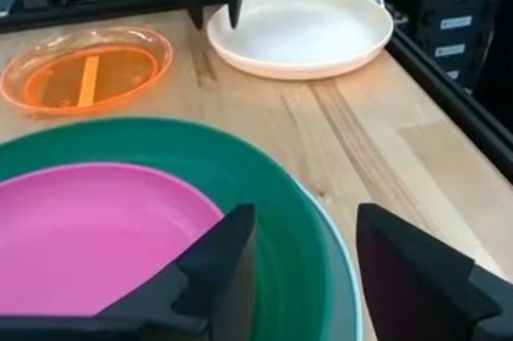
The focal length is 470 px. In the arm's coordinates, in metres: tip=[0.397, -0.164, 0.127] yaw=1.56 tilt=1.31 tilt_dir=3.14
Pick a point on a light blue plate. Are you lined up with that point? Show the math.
Light blue plate: pixel (348, 308)
Spot straight below the gripper: below the image
Error right in the image ≈ 0.026 m
Error up in the image ≈ 0.052 m
Image right, in the arm's axes = (cos(yaw), sin(yaw)) = (cos(1.56), sin(1.56)) = (0.011, 1.000)
Image up, in the arm's axes = (-sin(yaw), cos(yaw)) = (-1.000, 0.011)
Move = error right × image right + error up × image up = 0.026 × (0.011, 1.000) + 0.052 × (-1.000, 0.011) = (-0.052, 0.027) m
Target = tip + move = (0.397, -0.164) + (-0.052, 0.027) = (0.345, -0.137) m
Length of the move = √((-0.052)² + 0.027²) = 0.059 m
Lined up (within 0.02 m)? 0.059 ≥ 0.02, so no
